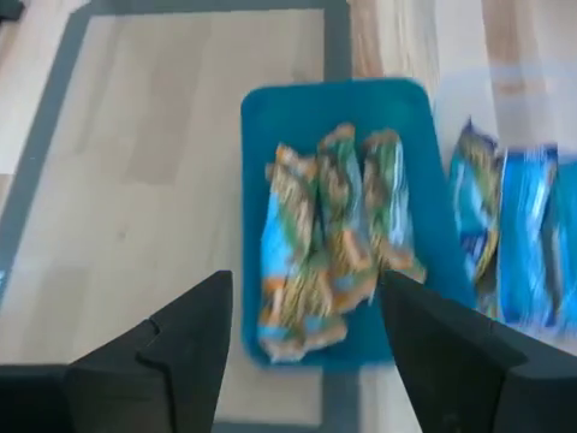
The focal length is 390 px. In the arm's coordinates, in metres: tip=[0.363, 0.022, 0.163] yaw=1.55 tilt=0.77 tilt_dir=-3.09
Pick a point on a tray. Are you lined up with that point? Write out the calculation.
Tray: pixel (259, 143)
Going straight down, the gripper lands at: (302, 340)
Offset right in the image ≈ -0.028 m
Offset up in the image ≈ 0.133 m
Image right, in the arm's axes = (cos(yaw), sin(yaw)) = (cos(1.55), sin(1.55)) = (0.021, 1.000)
Image up, in the arm's axes = (-sin(yaw), cos(yaw)) = (-1.000, 0.021)
Move = offset right × image right + offset up × image up = -0.028 × (0.021, 1.000) + 0.133 × (-1.000, 0.021) = (-0.134, -0.025) m
Goal = tip + move = (0.363, 0.022) + (-0.134, -0.025) = (0.229, -0.003) m
Distance to move = √((-0.134)² + (-0.025)²) = 0.136 m
Lined up (within 0.02 m)? 0.136 ≥ 0.02, so no
